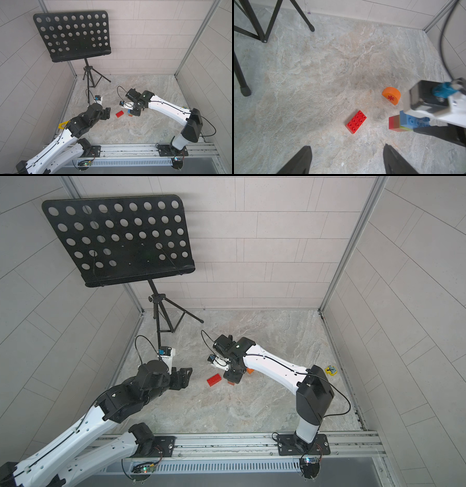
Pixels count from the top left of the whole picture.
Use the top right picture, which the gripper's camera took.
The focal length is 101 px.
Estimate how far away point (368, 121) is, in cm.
32.6
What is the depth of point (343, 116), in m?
0.31
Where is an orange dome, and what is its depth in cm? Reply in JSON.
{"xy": [391, 95], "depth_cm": 36.1}
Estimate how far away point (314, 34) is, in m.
0.41
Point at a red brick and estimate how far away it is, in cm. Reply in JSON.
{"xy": [356, 122], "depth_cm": 29.6}
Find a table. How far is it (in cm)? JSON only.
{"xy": [317, 74], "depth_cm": 34.2}
